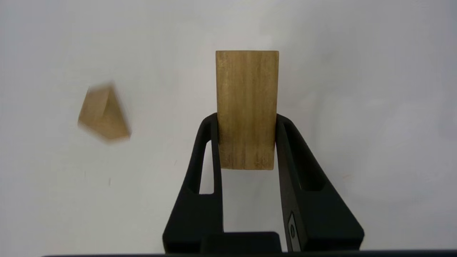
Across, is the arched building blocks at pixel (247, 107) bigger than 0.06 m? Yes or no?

No

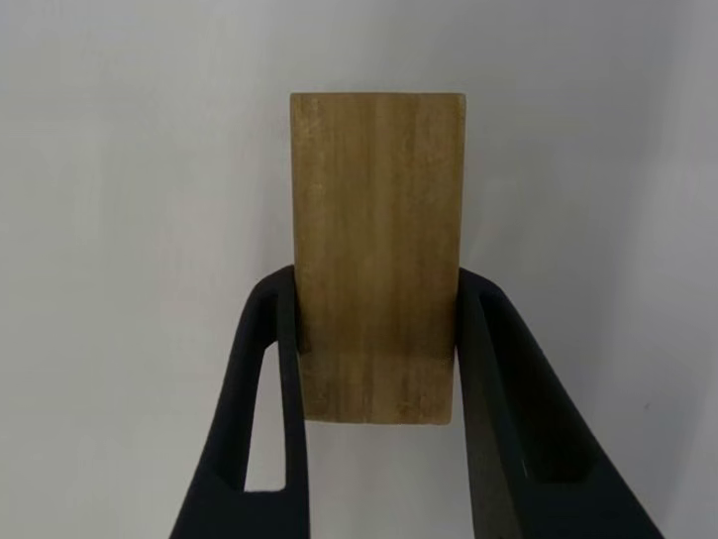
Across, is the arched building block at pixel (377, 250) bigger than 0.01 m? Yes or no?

Yes

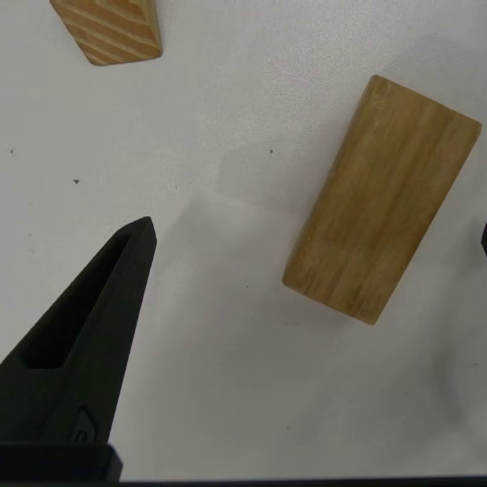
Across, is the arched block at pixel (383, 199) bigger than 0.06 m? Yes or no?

No

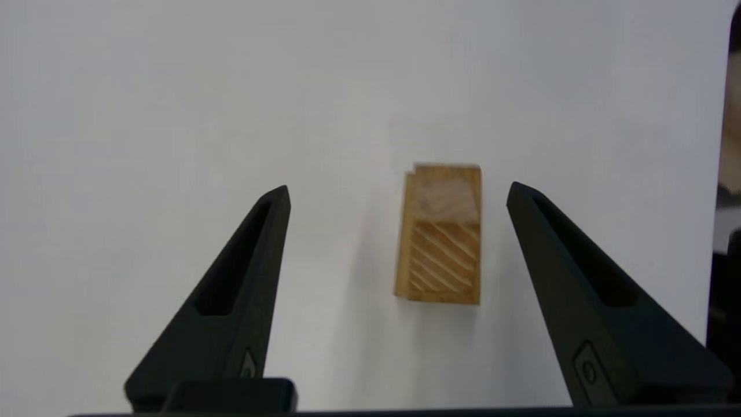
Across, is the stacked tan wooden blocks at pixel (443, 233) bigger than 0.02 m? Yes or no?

Yes

